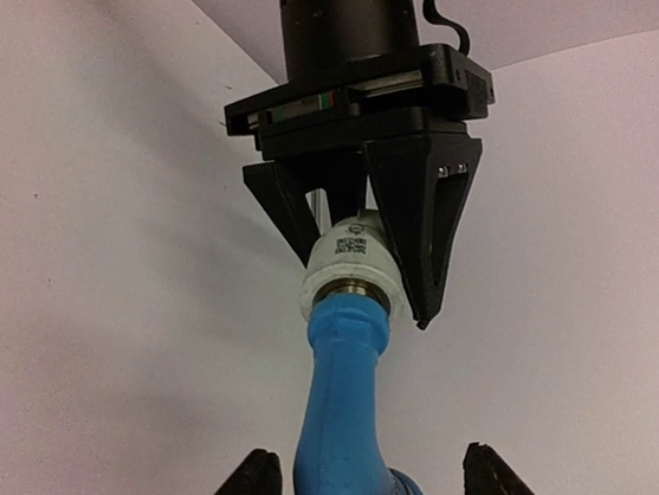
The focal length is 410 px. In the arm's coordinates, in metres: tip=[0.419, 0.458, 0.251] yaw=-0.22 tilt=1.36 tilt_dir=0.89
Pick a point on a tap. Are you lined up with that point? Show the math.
Tap: pixel (340, 418)
Where the gripper would land if lowered vertically: (27, 438)
Offset right in the image ≈ -0.012 m (measured parallel to the ground, though from here the point appears right of the landing spot)
Offset up in the image ≈ 0.011 m
Image right, in the arm's axes = (cos(yaw), sin(yaw)) = (cos(-0.22), sin(-0.22)) = (0.976, -0.218)
Image up, in the arm's axes = (-sin(yaw), cos(yaw)) = (0.218, 0.976)
Move = offset right × image right + offset up × image up = -0.012 × (0.976, -0.218) + 0.011 × (0.218, 0.976) = (-0.009, 0.013) m
Target = tip + move = (0.419, 0.458) + (-0.009, 0.013) = (0.410, 0.471) m
Length of the move = √((-0.009)² + 0.013²) = 0.016 m
Lined up (within 0.02 m)? 0.016 < 0.02, so yes
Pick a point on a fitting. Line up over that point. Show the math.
Fitting: pixel (351, 263)
Where the gripper would land if lowered vertically: (27, 438)
Offset right in the image ≈ 0.001 m
Offset up in the image ≈ 0.065 m
Image right, in the arm's axes = (cos(yaw), sin(yaw)) = (cos(-0.22), sin(-0.22)) = (0.976, -0.218)
Image up, in the arm's axes = (-sin(yaw), cos(yaw)) = (0.218, 0.976)
Move = offset right × image right + offset up × image up = 0.001 × (0.976, -0.218) + 0.065 × (0.218, 0.976) = (0.015, 0.063) m
Target = tip + move = (0.419, 0.458) + (0.015, 0.063) = (0.434, 0.521) m
Length of the move = √(0.015² + 0.063²) = 0.065 m
Already lined up (within 0.02 m)? 0.065 ≥ 0.02, so no
